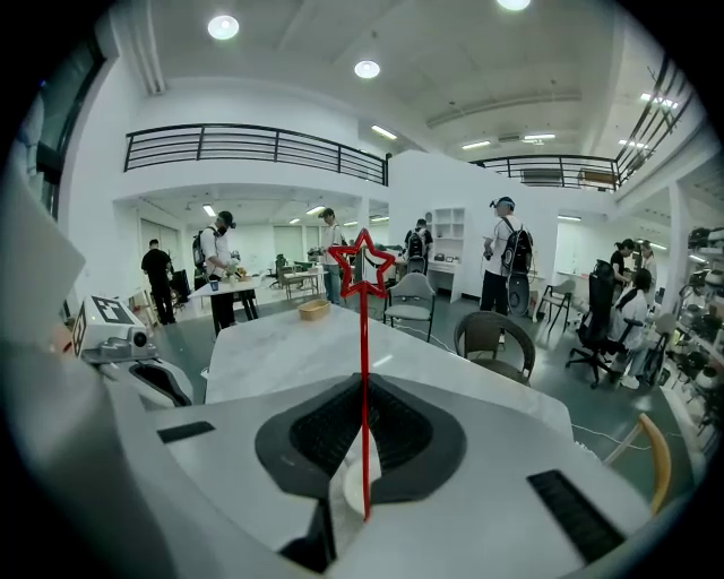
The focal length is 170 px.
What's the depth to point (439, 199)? 3.29 metres, roughly.
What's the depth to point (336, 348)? 0.58 metres, roughly.
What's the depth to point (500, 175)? 2.31 metres, roughly.
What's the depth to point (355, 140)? 3.84 metres, roughly.
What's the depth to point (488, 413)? 0.29 metres, roughly.
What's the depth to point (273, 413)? 0.31 metres, roughly.
